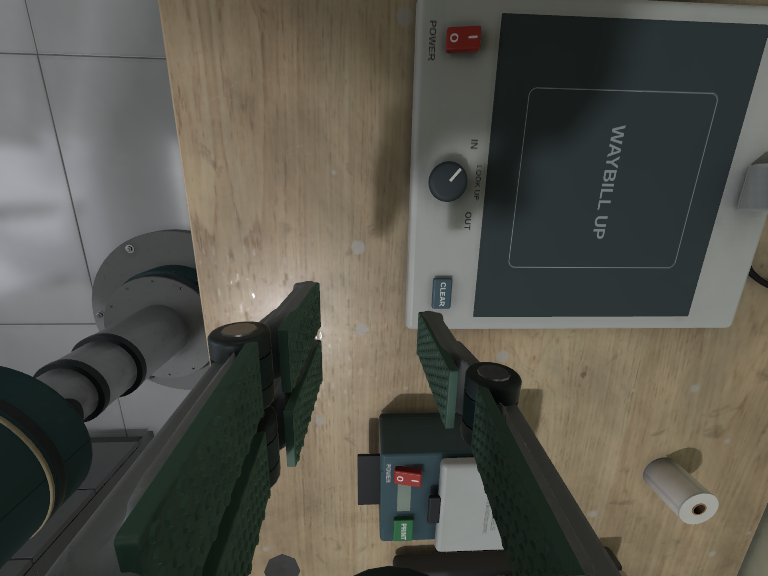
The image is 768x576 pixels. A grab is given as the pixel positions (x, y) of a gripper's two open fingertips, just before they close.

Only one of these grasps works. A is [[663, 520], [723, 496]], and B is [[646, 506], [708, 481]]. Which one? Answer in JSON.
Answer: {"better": "B", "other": "misses"}

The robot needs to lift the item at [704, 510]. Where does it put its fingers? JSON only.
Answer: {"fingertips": [[652, 502], [698, 469]]}

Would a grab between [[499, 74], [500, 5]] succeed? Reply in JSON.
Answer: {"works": false, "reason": "misses"}

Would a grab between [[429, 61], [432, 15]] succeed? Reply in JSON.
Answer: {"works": false, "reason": "misses"}

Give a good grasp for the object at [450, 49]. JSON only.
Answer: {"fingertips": [[459, 69], [463, 11]]}

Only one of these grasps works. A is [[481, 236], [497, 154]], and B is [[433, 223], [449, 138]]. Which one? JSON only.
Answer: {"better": "B", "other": "misses"}

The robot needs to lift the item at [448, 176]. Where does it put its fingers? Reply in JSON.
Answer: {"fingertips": [[443, 149], [444, 214]]}

